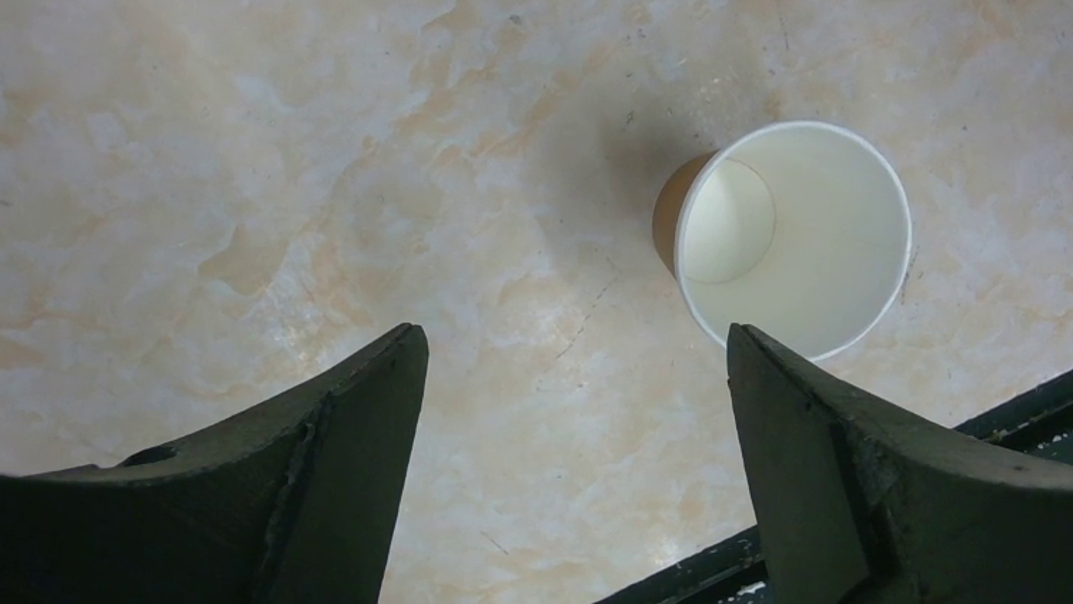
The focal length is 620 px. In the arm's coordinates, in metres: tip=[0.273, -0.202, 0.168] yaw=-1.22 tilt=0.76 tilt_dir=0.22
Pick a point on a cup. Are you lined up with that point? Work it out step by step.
Cup: at (781, 212)
Where the gripper would land, going straight down: (537, 264)
Offset right in the image ≈ 0.119 m
Offset up in the image ≈ 0.026 m
Image right, in the arm's axes = (cos(yaw), sin(yaw)) = (cos(-1.22), sin(-1.22)) = (0.344, -0.939)
Image up, in the arm's axes = (-sin(yaw), cos(yaw)) = (0.939, 0.344)
Move = offset right × image right + offset up × image up = 0.119 × (0.344, -0.939) + 0.026 × (0.939, 0.344) = (0.065, -0.103) m
Goal = tip + move = (0.273, -0.202) + (0.065, -0.103) = (0.338, -0.305) m
Distance to move = √(0.065² + (-0.103)²) = 0.122 m
Lined up (within 0.02 m)? 0.122 ≥ 0.02, so no
